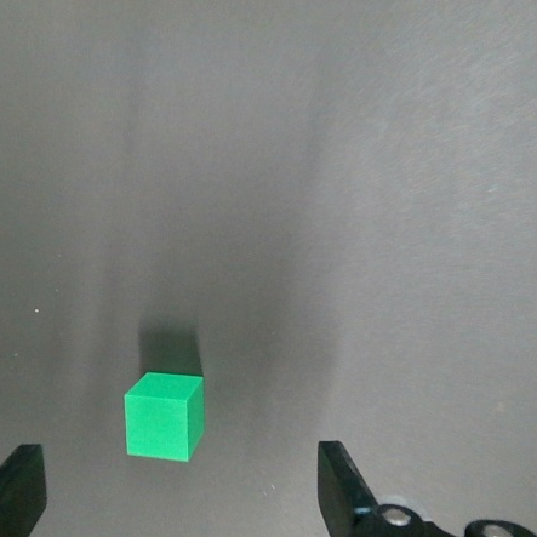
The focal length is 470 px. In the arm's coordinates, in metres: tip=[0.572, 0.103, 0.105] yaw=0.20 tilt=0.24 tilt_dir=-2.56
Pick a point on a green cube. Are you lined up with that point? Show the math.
Green cube: pixel (164, 405)
Going straight down, the gripper lands at: (236, 371)
Error right in the picture ≈ -0.032 m
Error up in the picture ≈ -0.009 m
Picture right, in the arm's axes = (cos(yaw), sin(yaw)) = (cos(0.20), sin(0.20)) = (0.980, 0.199)
Picture up, in the arm's axes = (-sin(yaw), cos(yaw)) = (-0.199, 0.980)
Move = error right * picture right + error up * picture up = -0.032 * (0.980, 0.199) + (-0.009) * (-0.199, 0.980) = (-0.030, -0.015) m
Goal = tip + move = (0.572, 0.103) + (-0.030, -0.015) = (0.542, 0.088) m
Distance to move = sqrt((-0.030)^2 + (-0.015)^2) = 0.034 m
Lined up (within 0.02 m)? 0.034 >= 0.02, so no
